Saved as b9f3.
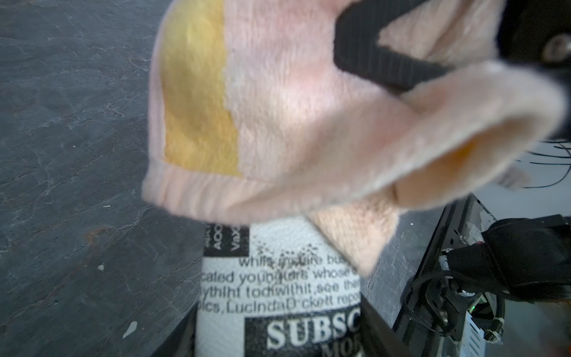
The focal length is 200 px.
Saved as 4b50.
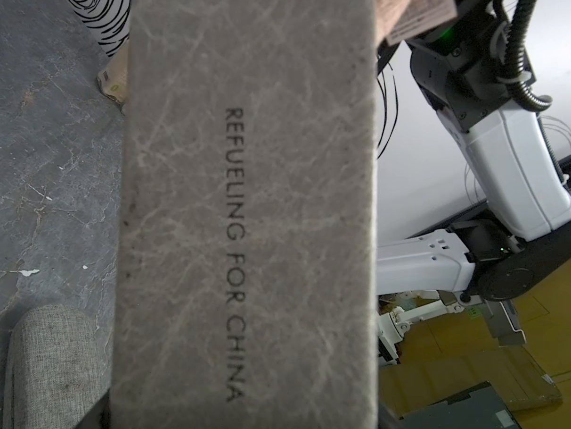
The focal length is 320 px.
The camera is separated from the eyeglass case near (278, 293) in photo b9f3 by 7 centimeters.
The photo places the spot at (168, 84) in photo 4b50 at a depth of 8 centimeters.
